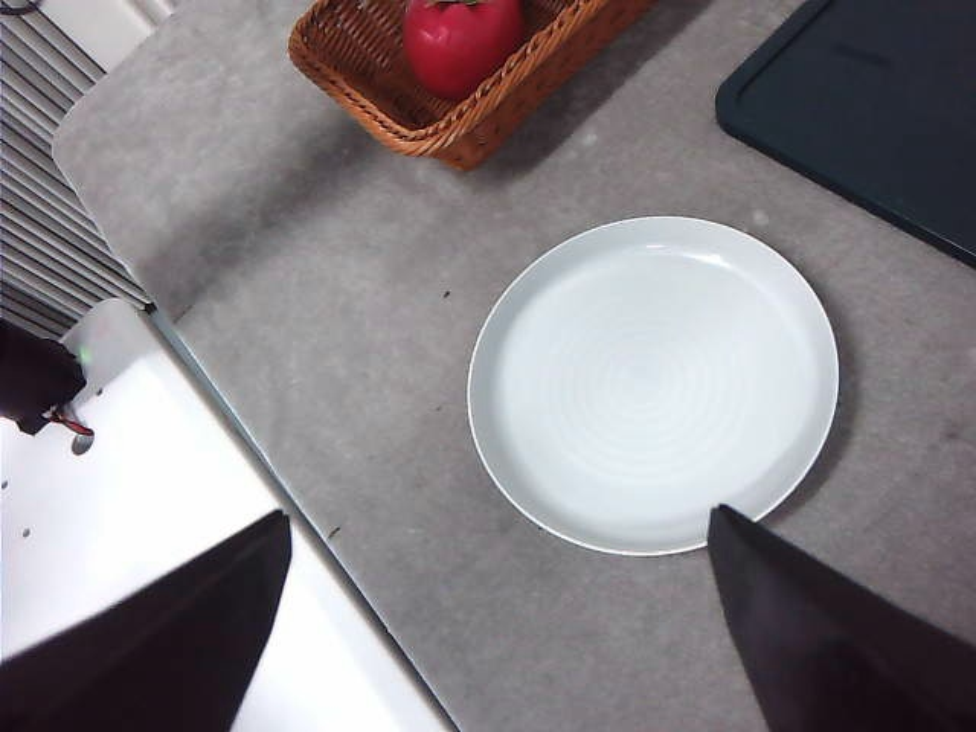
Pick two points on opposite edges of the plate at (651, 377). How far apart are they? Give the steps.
True size ≈ 18.7 cm
Edge pixels: (484, 466), (819, 303)
Size in the image = √((819 - 484)² + (466 - 303)²) = 373 px
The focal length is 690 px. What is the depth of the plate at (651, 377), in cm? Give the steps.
Distance = focal length × true size / size in the image = 690 × 18.7 / 373 = 34.6 cm
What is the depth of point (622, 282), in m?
0.390
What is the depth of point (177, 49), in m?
0.660
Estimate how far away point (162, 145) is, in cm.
60.5
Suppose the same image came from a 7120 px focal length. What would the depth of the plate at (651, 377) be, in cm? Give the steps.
Distance = focal length × true size / size in the image = 7120 × 18.7 / 373 = 357.0 cm
